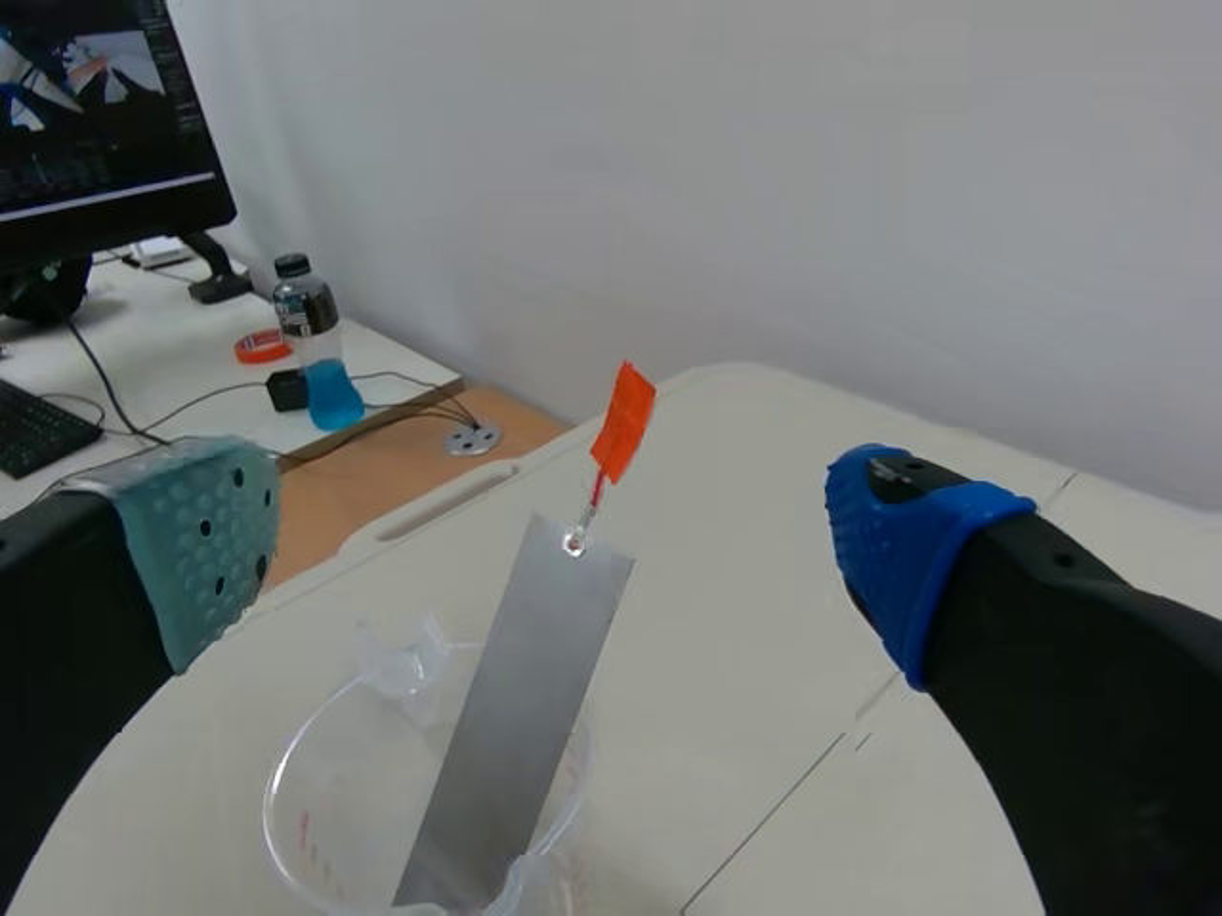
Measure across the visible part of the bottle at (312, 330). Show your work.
Actual span ≈ 22.3 cm
Edges: (289, 254), (342, 427)
Apparent span = √((342 − 289)² + (427 − 254)²) = 181 px
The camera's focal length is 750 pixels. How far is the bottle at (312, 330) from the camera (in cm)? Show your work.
Depth = focal length × actual span ÷ apparent span = 750 × 22.3 ÷ 181 = 92.4 cm
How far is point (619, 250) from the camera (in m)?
0.744
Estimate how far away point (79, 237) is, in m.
1.097
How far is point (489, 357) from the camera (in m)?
1.012
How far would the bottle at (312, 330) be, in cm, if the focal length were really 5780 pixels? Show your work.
Depth = focal length × actual span ÷ apparent span = 5780 × 22.3 ÷ 181 = 712.1 cm
